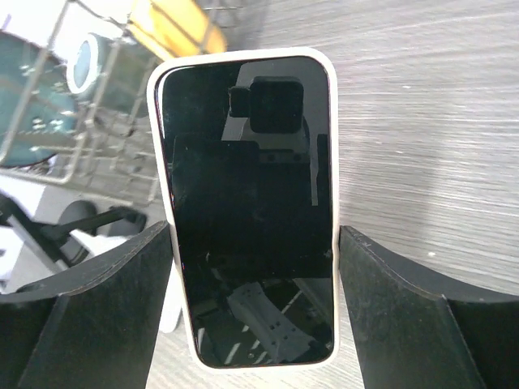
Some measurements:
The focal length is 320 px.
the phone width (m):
0.073
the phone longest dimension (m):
0.142
